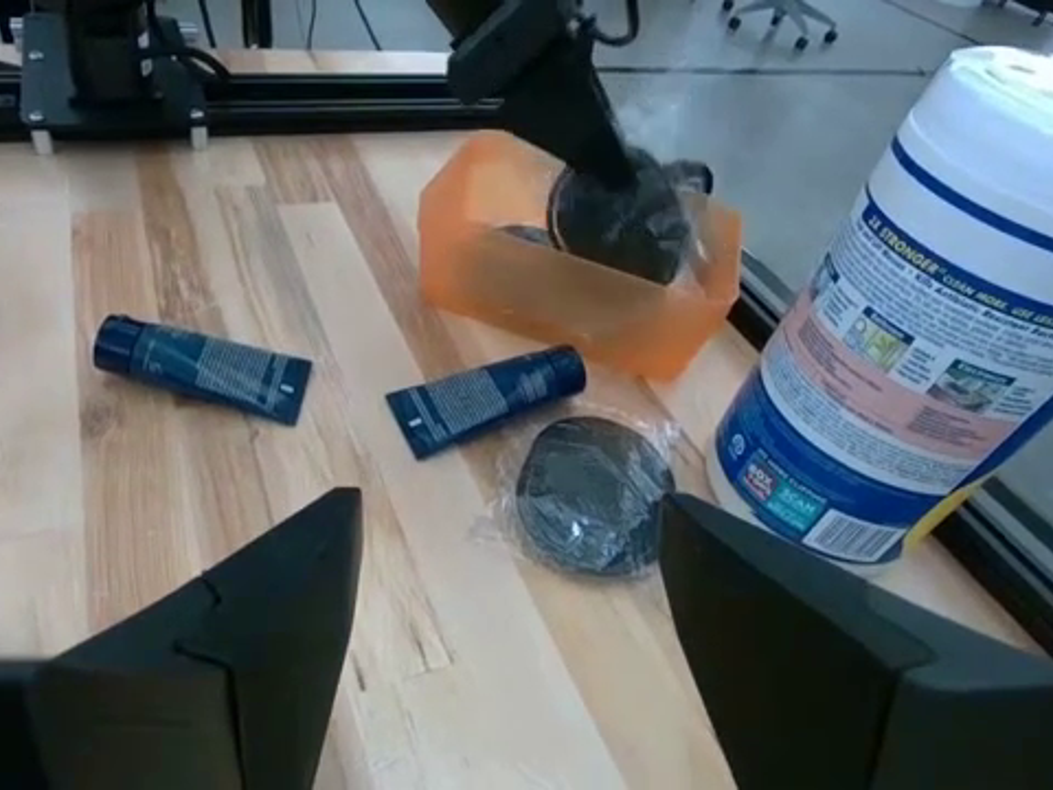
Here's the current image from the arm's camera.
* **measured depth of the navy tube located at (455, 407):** 371 mm
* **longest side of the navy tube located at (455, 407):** 103 mm
